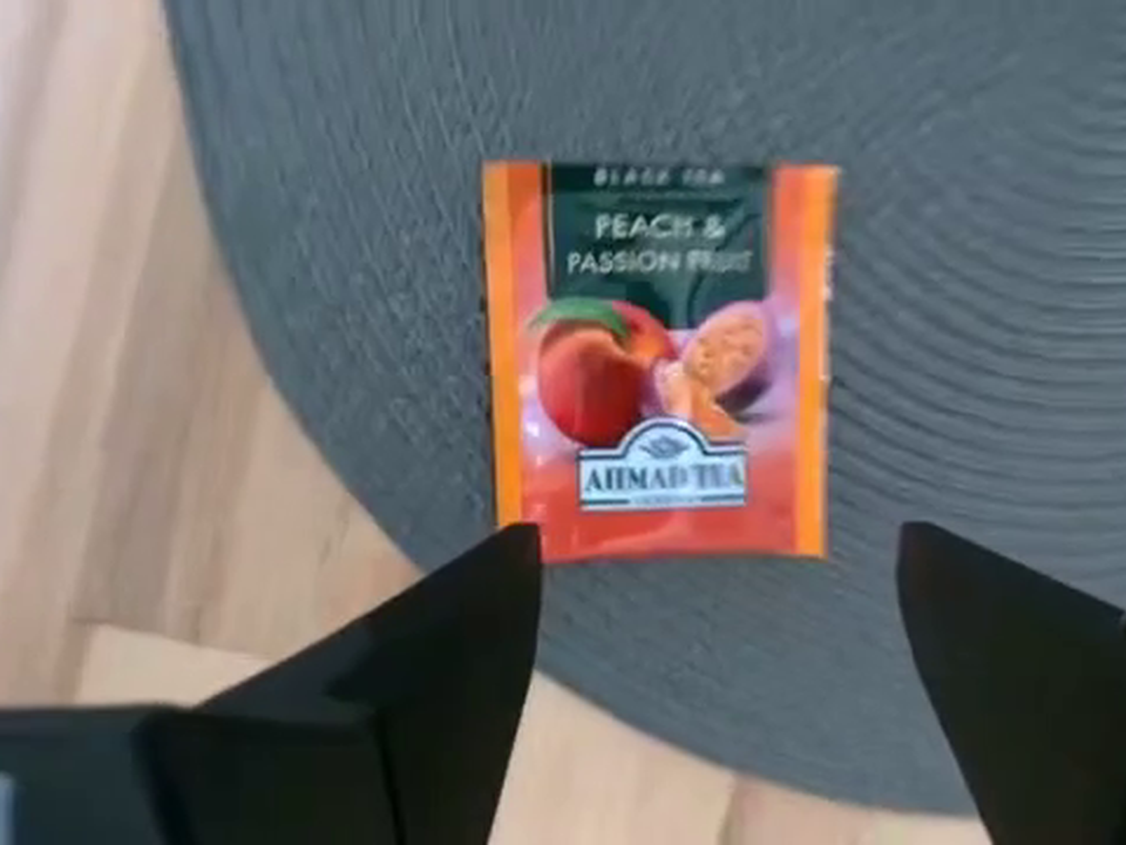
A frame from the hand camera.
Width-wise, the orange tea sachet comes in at 0.065 m.
